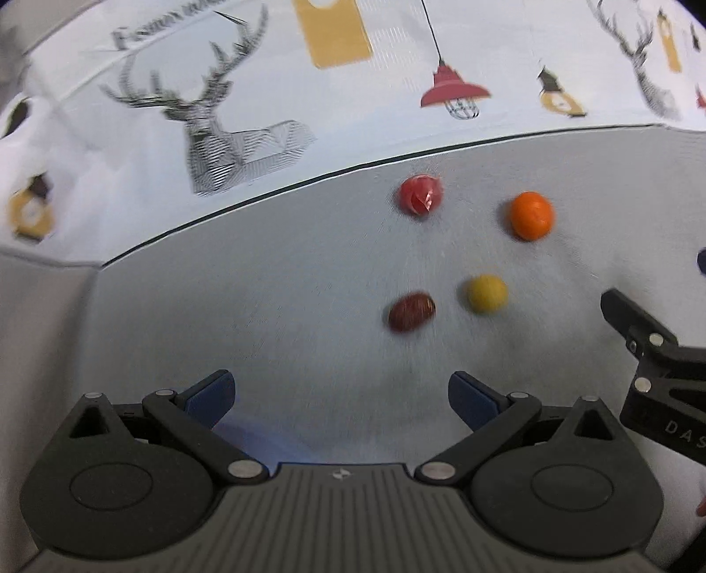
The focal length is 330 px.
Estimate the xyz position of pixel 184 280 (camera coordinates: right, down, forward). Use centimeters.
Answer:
(-13.2, -1.1, 24.8)

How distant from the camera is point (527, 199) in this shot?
0.684ft

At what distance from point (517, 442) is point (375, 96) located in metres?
0.31

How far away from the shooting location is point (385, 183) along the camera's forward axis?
0.26 metres

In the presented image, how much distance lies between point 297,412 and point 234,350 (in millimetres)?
63

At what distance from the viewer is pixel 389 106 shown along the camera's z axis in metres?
0.28

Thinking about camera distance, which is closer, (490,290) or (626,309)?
(626,309)

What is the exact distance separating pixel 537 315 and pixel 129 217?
0.38 metres

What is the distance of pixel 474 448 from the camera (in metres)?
0.07

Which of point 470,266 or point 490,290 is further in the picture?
point 470,266

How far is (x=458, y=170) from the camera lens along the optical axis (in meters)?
0.25

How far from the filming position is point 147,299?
0.807 feet

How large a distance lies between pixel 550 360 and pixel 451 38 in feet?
1.05

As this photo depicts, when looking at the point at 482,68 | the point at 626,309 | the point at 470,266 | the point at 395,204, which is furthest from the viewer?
the point at 482,68

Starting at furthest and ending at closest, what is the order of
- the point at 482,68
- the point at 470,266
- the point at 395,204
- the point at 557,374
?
the point at 482,68 > the point at 395,204 > the point at 470,266 > the point at 557,374

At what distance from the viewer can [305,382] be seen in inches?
8.16

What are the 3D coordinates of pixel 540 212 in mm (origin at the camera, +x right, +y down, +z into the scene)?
(142, -60, 203)

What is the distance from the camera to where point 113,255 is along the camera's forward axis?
27.1 centimetres

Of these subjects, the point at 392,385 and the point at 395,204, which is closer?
the point at 392,385

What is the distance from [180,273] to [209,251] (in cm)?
3.2

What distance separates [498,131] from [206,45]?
0.31m

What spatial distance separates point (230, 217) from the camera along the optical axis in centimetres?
26.6

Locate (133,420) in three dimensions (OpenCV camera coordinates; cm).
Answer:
(-6.3, 3.8, 7.8)
